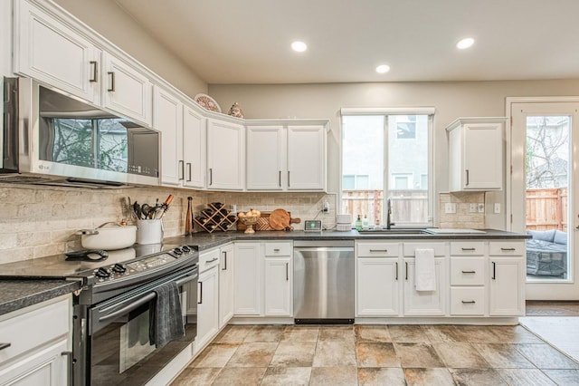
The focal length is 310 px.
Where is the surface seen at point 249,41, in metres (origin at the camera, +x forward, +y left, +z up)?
(3.00, 0.39, 1.46)

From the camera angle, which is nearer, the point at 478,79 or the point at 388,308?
the point at 388,308

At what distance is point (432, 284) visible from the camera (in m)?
3.13

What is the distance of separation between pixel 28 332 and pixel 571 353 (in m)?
3.68

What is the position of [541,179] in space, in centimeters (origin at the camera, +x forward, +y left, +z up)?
(391, -316, 16)

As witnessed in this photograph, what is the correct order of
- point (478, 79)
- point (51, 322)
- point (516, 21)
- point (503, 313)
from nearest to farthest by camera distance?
point (51, 322), point (516, 21), point (503, 313), point (478, 79)

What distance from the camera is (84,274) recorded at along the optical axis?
139 centimetres

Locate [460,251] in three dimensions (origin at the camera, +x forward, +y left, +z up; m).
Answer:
(3.19, -1.75, -0.60)

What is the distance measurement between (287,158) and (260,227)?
0.92m

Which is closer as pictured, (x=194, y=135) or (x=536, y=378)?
(x=536, y=378)

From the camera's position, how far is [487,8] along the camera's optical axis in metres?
2.46

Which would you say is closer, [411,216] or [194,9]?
[194,9]

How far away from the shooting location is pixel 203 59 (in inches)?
134

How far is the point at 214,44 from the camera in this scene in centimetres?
308

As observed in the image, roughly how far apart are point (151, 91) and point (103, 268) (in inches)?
56.9

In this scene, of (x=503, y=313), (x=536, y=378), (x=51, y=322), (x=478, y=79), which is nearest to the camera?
(x=51, y=322)

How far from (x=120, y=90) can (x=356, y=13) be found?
1903 mm

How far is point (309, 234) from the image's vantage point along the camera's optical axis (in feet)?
11.1

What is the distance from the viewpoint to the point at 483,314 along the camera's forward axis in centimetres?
316

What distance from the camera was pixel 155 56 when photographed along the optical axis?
9.71 ft

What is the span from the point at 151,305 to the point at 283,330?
166 centimetres

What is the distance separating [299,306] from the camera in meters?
3.21

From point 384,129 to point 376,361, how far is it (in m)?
2.70
